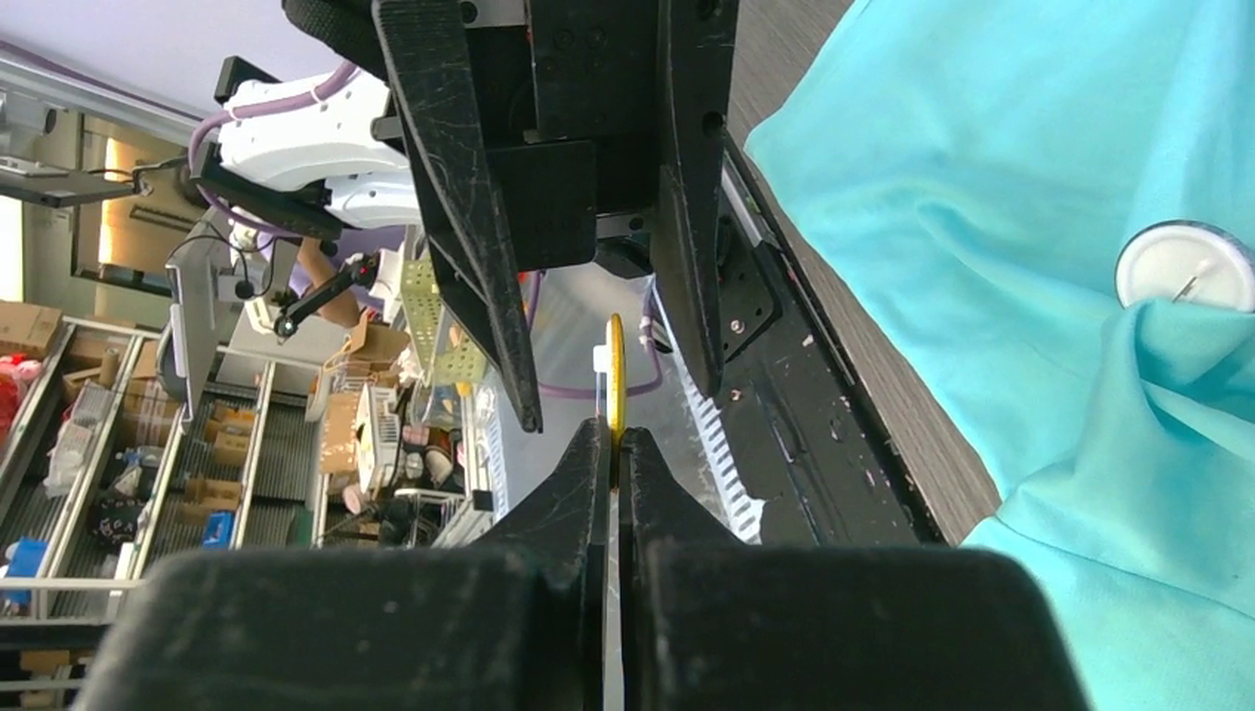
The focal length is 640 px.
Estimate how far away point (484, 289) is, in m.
0.181
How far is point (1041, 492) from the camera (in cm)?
26.2
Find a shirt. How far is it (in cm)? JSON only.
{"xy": [1007, 193], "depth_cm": 33.9}
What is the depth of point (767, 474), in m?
0.444
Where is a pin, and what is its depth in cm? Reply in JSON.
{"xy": [1184, 267], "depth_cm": 20.2}
